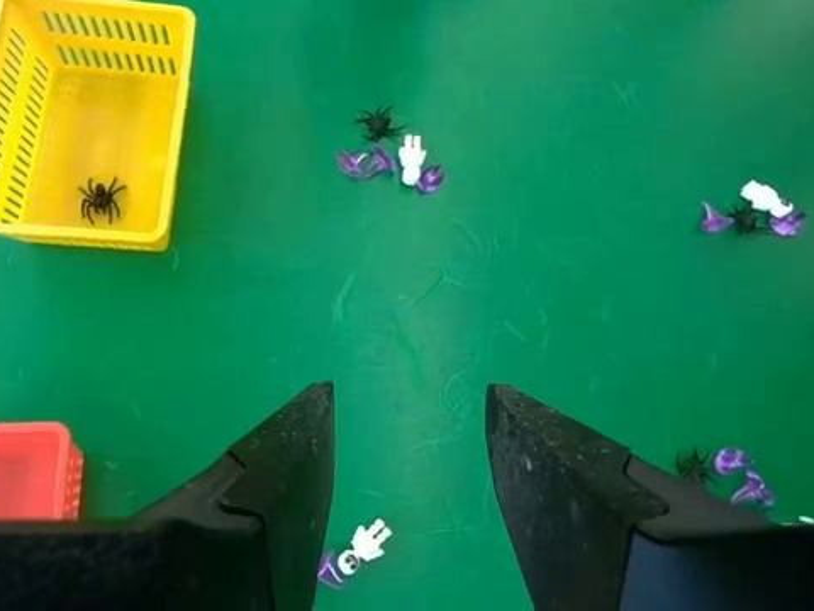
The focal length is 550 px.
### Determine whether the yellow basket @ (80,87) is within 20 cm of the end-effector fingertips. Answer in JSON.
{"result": false}

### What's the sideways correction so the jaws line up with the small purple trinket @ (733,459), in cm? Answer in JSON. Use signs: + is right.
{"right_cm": 23.8}

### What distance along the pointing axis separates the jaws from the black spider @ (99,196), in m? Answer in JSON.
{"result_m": 0.256}

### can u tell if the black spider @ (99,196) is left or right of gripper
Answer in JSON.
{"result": "left"}

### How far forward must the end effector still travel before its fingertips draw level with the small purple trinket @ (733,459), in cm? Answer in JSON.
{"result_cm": 21.3}

